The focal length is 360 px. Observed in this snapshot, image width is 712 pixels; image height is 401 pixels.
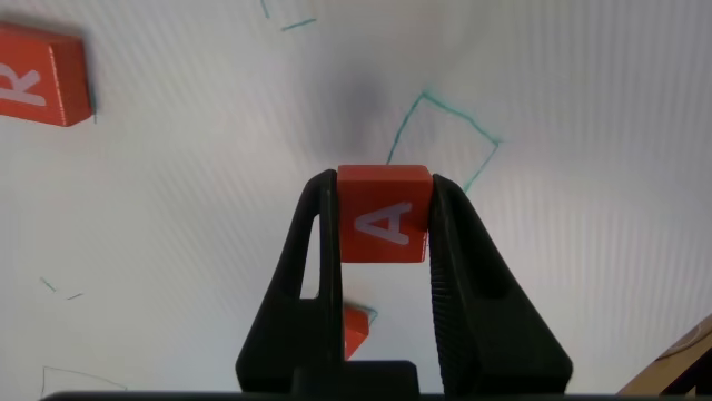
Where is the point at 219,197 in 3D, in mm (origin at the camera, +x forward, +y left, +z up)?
(163, 59, 1)

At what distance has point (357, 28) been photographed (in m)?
0.129

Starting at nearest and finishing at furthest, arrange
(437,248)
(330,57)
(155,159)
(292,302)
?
(292,302) < (437,248) < (330,57) < (155,159)

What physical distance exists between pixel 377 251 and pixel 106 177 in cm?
12.6

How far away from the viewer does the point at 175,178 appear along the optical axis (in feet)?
0.520

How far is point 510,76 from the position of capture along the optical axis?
0.449 ft

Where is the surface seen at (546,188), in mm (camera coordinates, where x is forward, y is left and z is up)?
(160, -88, 5)

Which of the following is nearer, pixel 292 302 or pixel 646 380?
pixel 292 302

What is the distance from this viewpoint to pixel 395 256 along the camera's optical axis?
0.121m

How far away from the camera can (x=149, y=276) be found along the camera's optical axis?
18.6 centimetres

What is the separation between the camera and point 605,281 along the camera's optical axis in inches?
7.29

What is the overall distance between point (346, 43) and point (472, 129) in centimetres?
6.1

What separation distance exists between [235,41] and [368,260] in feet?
0.303

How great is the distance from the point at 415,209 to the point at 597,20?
0.097 metres

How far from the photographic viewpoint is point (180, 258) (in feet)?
0.591

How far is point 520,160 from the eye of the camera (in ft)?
0.504

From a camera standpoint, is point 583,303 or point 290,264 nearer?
point 290,264

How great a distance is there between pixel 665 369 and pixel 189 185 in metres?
0.292

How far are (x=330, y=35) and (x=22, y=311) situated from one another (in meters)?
0.225

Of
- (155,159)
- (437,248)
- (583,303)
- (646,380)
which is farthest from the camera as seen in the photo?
(646,380)

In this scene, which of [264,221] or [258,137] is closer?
[258,137]

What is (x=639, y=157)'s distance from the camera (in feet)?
0.499

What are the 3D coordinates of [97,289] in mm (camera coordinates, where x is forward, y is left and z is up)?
(191, 135, -48)
